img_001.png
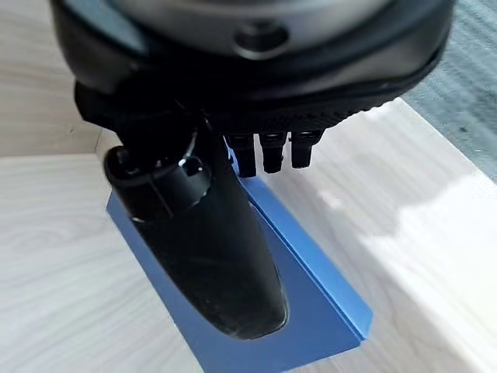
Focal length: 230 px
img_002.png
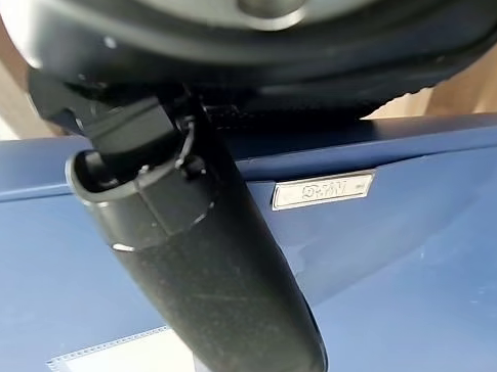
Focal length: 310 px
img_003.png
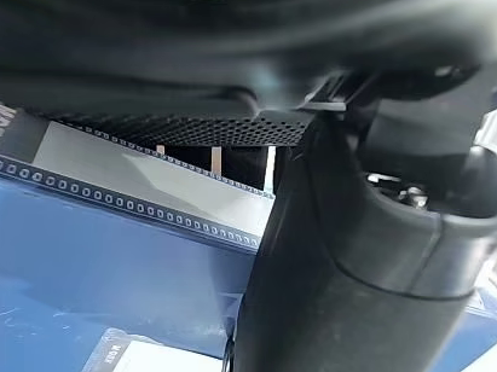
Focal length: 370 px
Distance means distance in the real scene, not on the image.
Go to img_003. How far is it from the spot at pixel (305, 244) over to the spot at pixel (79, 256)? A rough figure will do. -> 6cm
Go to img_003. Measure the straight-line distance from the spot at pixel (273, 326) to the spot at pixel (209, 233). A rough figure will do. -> 3cm
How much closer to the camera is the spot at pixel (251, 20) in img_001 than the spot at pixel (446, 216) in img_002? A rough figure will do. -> 7cm
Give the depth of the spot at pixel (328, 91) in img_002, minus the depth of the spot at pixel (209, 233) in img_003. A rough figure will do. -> -3cm
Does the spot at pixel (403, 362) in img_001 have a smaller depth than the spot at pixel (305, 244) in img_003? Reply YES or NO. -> NO
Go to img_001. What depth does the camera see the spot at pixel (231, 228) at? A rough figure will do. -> 7cm
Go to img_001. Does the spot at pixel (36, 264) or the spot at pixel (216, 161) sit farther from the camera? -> the spot at pixel (36, 264)
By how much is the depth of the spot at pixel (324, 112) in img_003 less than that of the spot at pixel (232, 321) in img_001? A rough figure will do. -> 2cm
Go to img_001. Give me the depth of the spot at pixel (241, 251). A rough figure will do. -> 7cm
